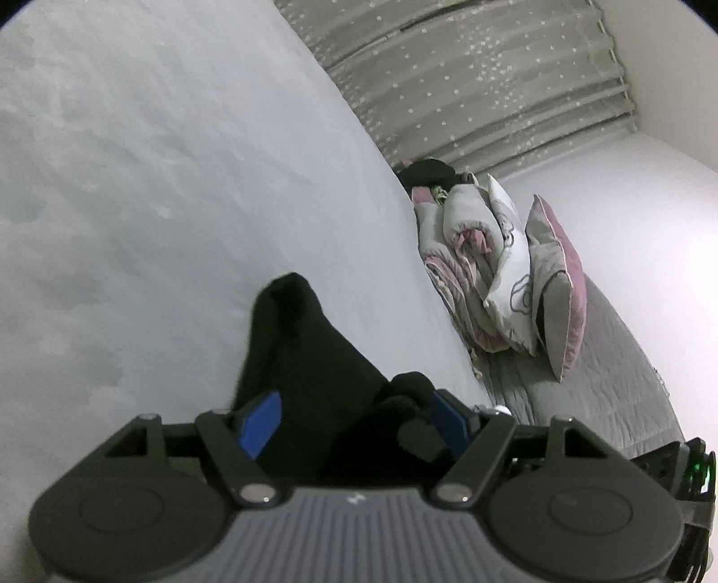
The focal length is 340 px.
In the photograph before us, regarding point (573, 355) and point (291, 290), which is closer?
point (291, 290)

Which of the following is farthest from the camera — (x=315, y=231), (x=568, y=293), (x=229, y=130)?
(x=568, y=293)

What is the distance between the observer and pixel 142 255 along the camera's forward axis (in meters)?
0.148

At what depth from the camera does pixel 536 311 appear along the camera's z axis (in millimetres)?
965

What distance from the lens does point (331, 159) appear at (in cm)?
54.9

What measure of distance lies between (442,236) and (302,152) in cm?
73.4

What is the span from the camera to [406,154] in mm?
2347

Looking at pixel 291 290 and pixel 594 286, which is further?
pixel 594 286

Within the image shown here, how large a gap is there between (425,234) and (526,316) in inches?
17.45

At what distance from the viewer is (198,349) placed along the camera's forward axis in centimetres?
16.2

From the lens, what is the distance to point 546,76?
1680 mm

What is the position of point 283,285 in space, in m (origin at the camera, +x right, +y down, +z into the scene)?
(-0.053, -0.023, 0.245)

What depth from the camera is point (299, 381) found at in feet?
0.674

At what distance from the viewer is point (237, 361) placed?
185mm

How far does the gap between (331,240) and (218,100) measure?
0.212m

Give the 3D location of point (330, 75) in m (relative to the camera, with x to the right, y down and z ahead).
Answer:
(-0.180, -1.747, 1.989)

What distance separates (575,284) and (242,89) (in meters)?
0.915

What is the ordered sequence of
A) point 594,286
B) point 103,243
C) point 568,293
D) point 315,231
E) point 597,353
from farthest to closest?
point 594,286 > point 597,353 > point 568,293 > point 315,231 > point 103,243

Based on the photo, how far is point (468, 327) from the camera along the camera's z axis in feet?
3.558

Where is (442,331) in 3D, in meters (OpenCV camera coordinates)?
(0.215, 0.036, 0.813)

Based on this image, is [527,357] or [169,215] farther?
[527,357]

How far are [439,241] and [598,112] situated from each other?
2233 mm

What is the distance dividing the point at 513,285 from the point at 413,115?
5.998 ft
